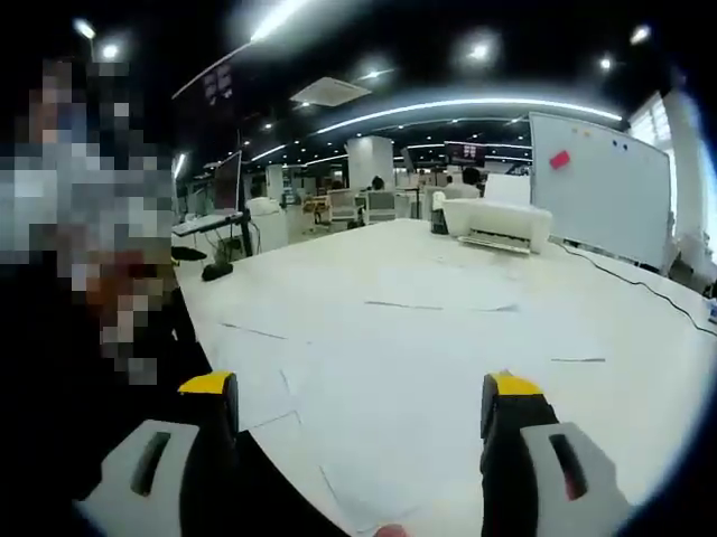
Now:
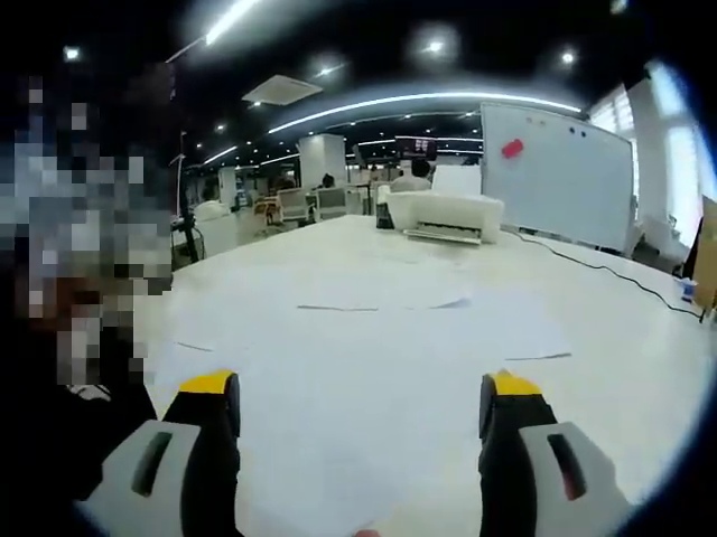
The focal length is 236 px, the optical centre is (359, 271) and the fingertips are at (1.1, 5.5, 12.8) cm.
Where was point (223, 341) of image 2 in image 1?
[281, 331]
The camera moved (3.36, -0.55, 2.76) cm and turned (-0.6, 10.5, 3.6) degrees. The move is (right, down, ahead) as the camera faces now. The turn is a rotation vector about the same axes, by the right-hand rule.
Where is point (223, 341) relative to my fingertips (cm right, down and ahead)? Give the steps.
Match in image 1: (281, 331)
Lens distortion: too large to triangulate
Depth by eye ~ 28.7 cm
Right of the camera ~ -19.5 cm
Down from the camera ~ 10.1 cm
Offset = (right, down, depth) - fingertips = (-19.5, 10.1, 28.7) - (1.1, 5.5, 12.8) = (-20.6, 4.6, 15.9) cm
Between the fingers? no
